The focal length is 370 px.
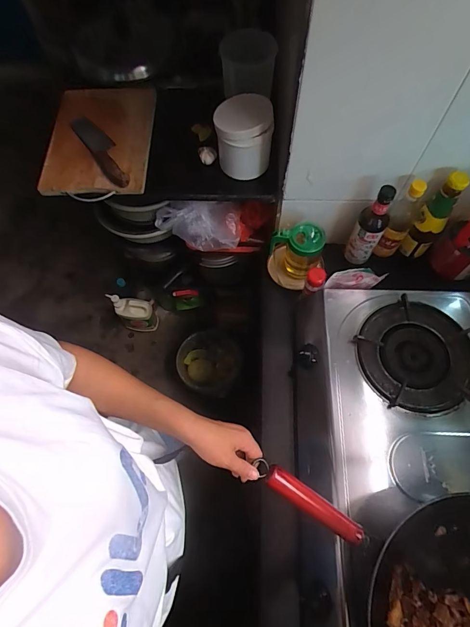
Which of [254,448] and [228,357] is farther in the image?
[228,357]

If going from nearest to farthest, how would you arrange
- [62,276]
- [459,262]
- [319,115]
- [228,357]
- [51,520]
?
[51,520] < [319,115] < [459,262] < [228,357] < [62,276]

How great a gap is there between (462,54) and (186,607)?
1469 mm

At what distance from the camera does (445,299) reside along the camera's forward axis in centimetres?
79.5

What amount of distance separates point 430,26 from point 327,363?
1.915 feet

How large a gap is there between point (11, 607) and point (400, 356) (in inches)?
28.69

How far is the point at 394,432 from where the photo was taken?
27.00 inches

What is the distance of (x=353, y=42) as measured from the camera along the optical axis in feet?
1.691

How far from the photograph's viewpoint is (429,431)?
26.90 inches

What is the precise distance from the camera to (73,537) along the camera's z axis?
272mm

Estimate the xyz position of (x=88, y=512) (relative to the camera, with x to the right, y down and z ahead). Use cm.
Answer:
(-11.5, 15.7, 28.8)

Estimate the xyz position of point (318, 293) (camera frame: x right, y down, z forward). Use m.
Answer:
(0.197, -0.047, 0.866)

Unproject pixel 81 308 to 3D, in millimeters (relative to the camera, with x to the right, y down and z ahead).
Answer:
(-719, -24, 1707)

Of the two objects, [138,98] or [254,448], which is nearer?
[254,448]

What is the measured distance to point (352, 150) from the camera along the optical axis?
0.717 meters

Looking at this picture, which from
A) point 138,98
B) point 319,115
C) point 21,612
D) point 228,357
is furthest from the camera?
point 228,357

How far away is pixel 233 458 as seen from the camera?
1.634ft

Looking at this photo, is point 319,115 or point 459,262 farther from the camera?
point 459,262

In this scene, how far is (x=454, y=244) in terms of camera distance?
831 mm

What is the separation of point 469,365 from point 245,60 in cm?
80.5

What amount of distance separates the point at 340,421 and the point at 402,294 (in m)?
0.312

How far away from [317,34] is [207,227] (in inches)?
21.15

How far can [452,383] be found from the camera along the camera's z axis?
70.7cm
